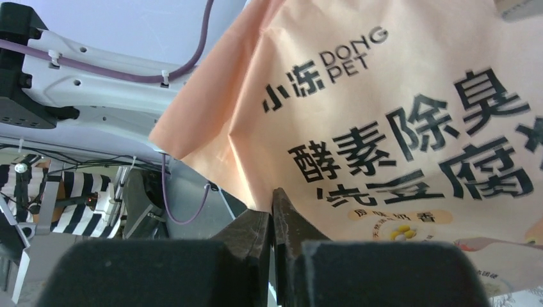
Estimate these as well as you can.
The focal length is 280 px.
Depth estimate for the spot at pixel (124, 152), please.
82.5 centimeters
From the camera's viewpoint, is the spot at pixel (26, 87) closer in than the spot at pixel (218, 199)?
yes
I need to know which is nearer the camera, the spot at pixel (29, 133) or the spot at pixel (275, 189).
the spot at pixel (275, 189)
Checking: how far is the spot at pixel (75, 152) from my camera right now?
75.8 centimeters
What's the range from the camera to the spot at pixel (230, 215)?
58.2 centimeters
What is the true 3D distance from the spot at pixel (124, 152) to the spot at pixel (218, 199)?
39.1 centimeters
